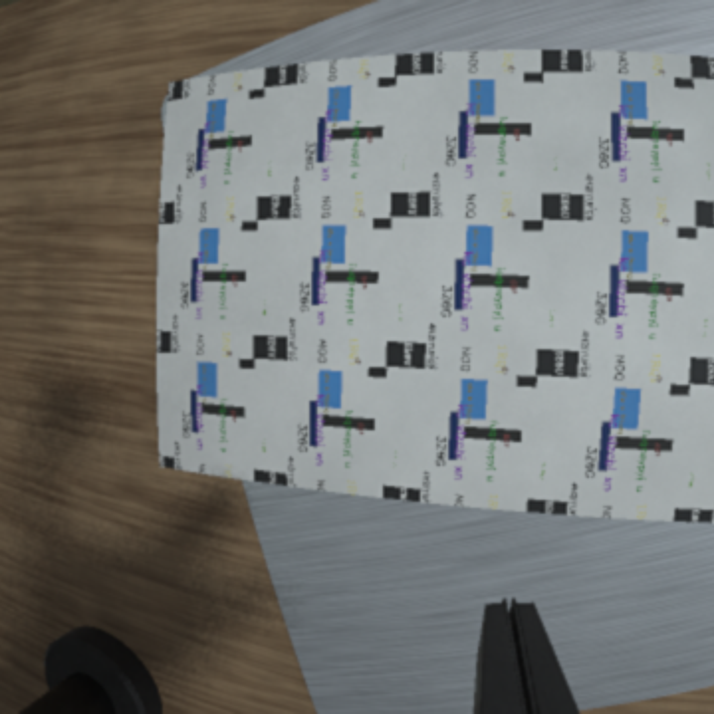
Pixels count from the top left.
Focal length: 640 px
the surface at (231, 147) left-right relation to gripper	left
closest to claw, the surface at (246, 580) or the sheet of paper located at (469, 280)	sheet of paper located at (469, 280)
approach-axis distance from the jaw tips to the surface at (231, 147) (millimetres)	243
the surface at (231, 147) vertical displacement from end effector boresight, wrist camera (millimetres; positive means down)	-60
